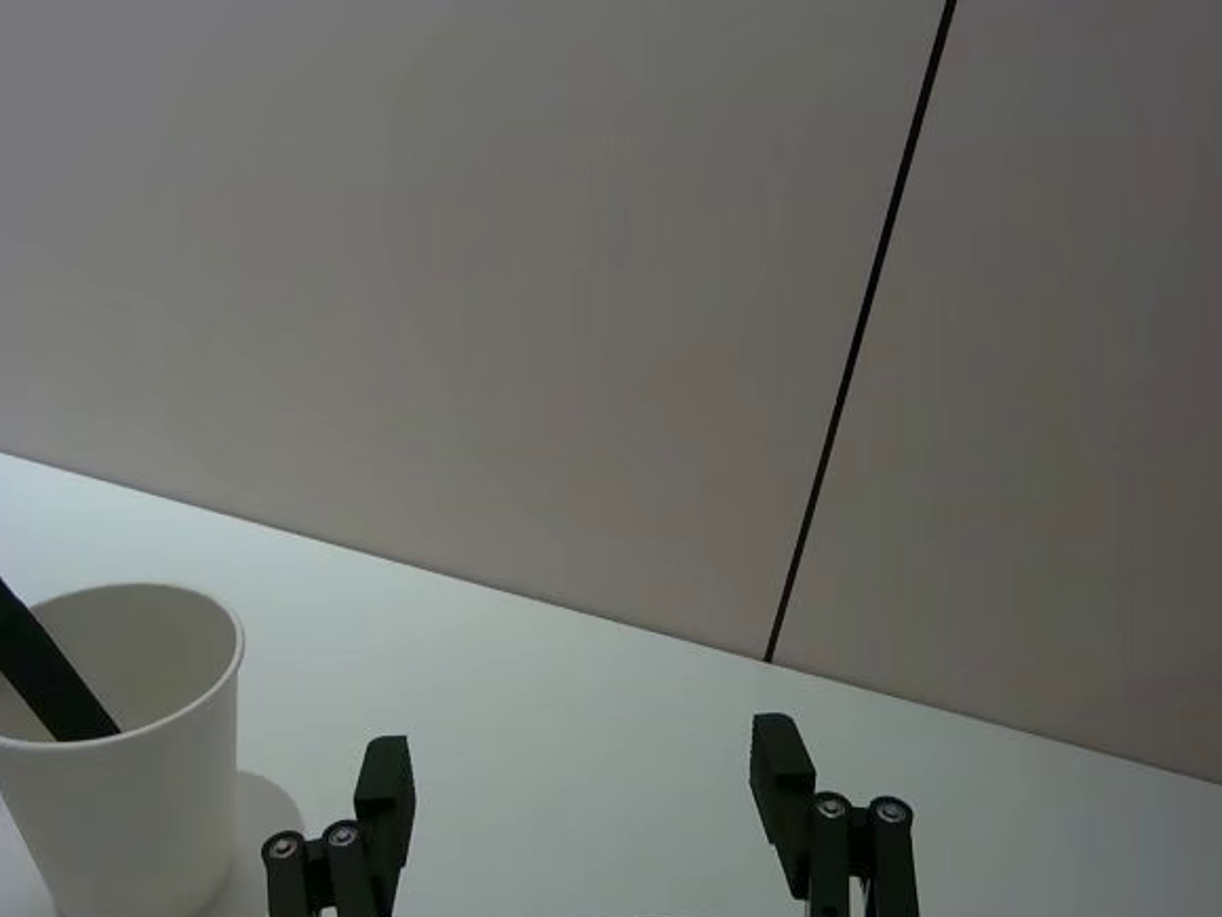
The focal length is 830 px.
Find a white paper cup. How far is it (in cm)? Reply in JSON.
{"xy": [125, 816], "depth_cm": 26.5}
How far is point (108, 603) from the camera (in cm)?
30.7
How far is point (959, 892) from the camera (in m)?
0.371
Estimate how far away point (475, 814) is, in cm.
38.1
